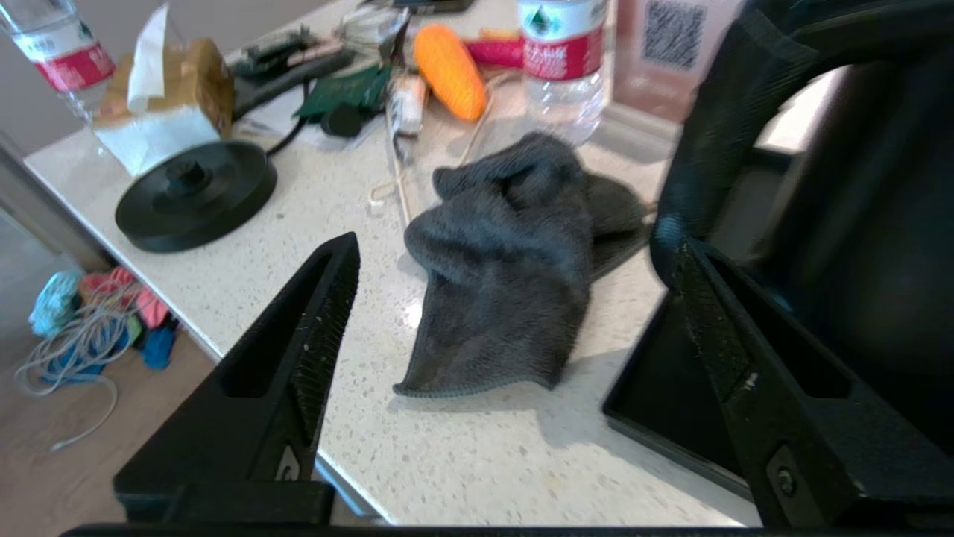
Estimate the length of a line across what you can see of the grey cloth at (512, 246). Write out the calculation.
True size ≈ 17.7 cm
Endpoints: (430, 396), (569, 145)
Size in pixels = √((569 - 430)² + (396 - 145)²) = 287 px
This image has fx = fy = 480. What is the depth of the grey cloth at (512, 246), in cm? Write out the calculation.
Distance = focal length × true size / size in pixels = 480 × 17.7 / 287 = 29.6 cm
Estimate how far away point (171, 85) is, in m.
0.451
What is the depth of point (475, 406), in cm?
26.4
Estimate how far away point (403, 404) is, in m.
0.272
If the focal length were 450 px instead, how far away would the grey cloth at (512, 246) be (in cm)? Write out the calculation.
Distance = focal length × true size / size in pixels = 450 × 17.7 / 287 = 27.8 cm
